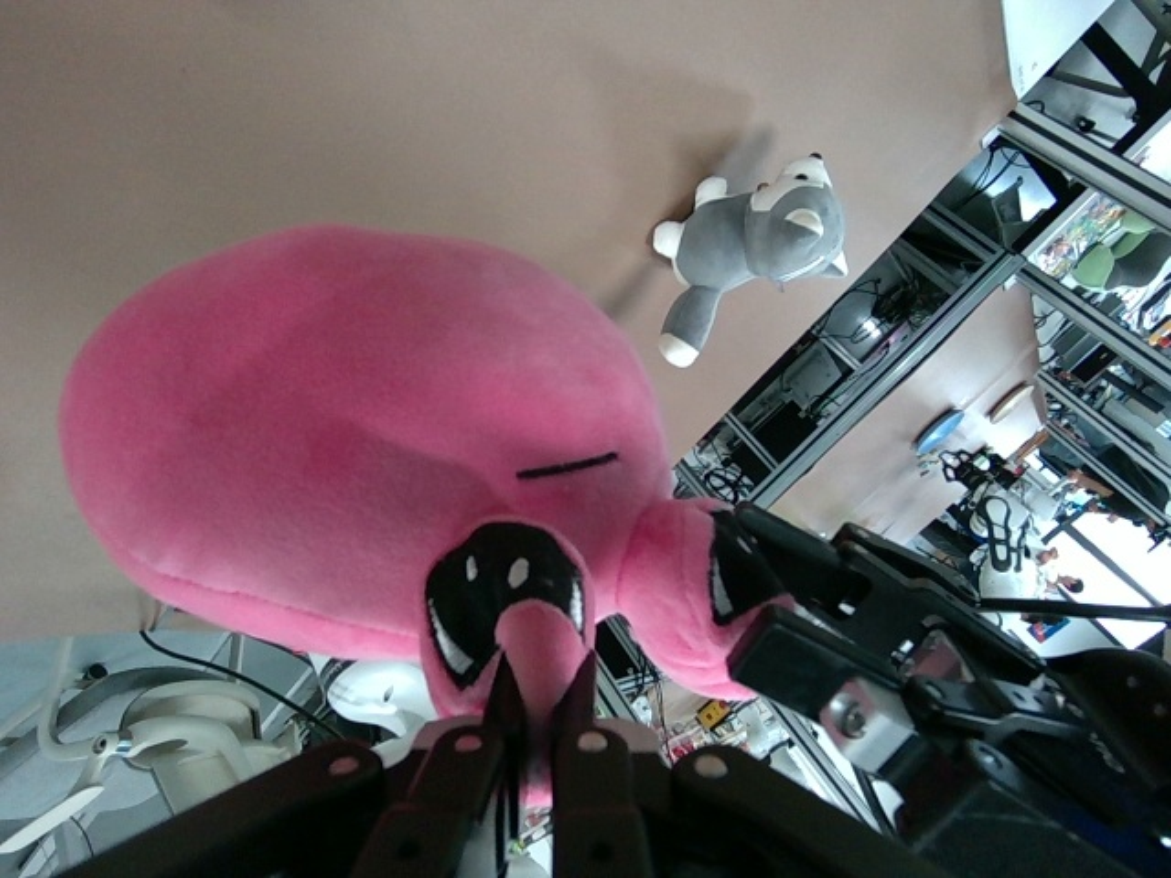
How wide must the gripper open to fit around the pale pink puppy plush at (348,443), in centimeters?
approximately 16.9 centimeters

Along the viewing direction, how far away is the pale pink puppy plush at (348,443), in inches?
approximately 7.3 inches

